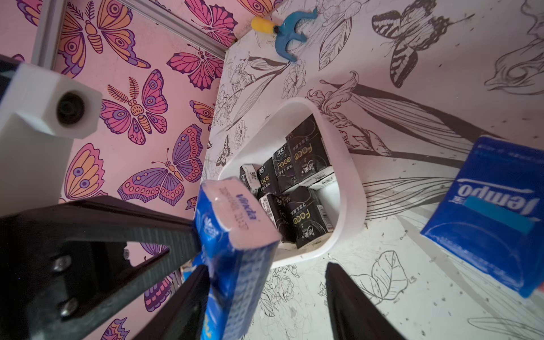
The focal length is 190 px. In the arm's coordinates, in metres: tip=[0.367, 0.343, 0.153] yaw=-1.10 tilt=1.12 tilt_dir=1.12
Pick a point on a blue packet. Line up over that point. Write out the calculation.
Blue packet: pixel (235, 235)
Going straight down, the gripper lands at: (268, 275)
Error right in the picture ≈ 0.012 m, after correcting for the viewing angle (in raw pixels, the point is left of the landing spot)
Error up in the picture ≈ 0.017 m
Picture right, in the arm's axes = (cos(yaw), sin(yaw)) = (cos(-1.10), sin(-1.10)) = (0.454, -0.891)
Picture up, in the arm's axes = (-sin(yaw), cos(yaw)) = (0.891, 0.454)
Move = error right × picture right + error up × picture up = 0.012 × (0.454, -0.891) + 0.017 × (0.891, 0.454) = (0.021, -0.003) m
Target = tip + move = (0.367, 0.343) + (0.021, -0.003) = (0.388, 0.340) m
Distance to move = √(0.021² + (-0.003)²) = 0.021 m
Lined up before the move (within 0.02 m)? 0.021 ≥ 0.02, so no
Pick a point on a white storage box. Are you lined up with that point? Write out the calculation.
White storage box: pixel (353, 189)
Going straight down, the gripper lands at: (268, 275)
Error right in the picture ≈ -0.001 m
Error up in the picture ≈ 0.055 m
Picture right, in the arm's axes = (cos(yaw), sin(yaw)) = (cos(-1.10), sin(-1.10)) = (0.454, -0.891)
Picture up, in the arm's axes = (-sin(yaw), cos(yaw)) = (0.891, 0.454)
Move = error right × picture right + error up × picture up = -0.001 × (0.454, -0.891) + 0.055 × (0.891, 0.454) = (0.049, 0.026) m
Target = tip + move = (0.367, 0.343) + (0.049, 0.026) = (0.416, 0.369) m
Distance to move = √(0.049² + 0.026²) = 0.055 m
Lined up (within 0.02 m)? 0.055 ≥ 0.02, so no
